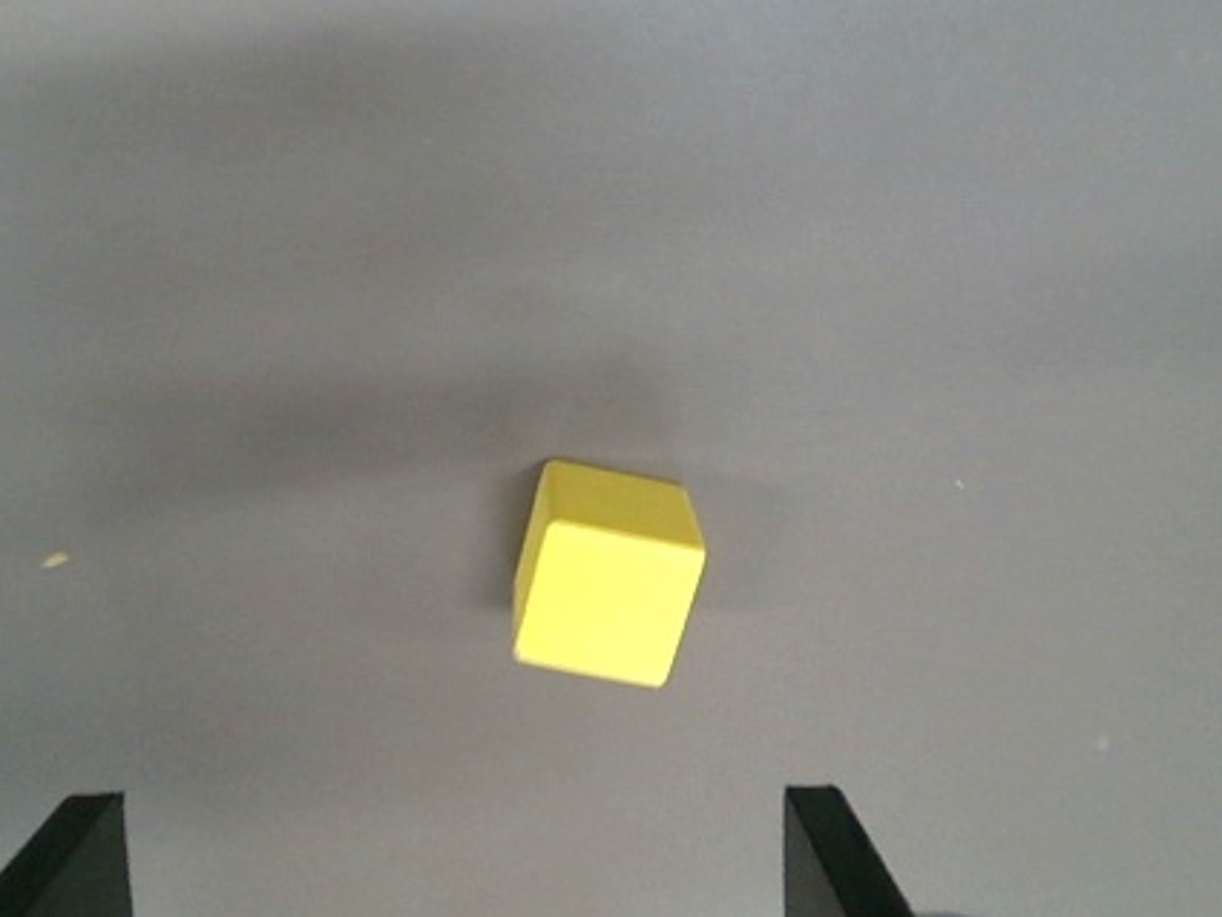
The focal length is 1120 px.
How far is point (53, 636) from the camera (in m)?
0.40
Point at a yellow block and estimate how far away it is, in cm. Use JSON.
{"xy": [611, 570], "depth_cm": 33.7}
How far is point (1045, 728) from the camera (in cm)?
41.3
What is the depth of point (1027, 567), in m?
0.39
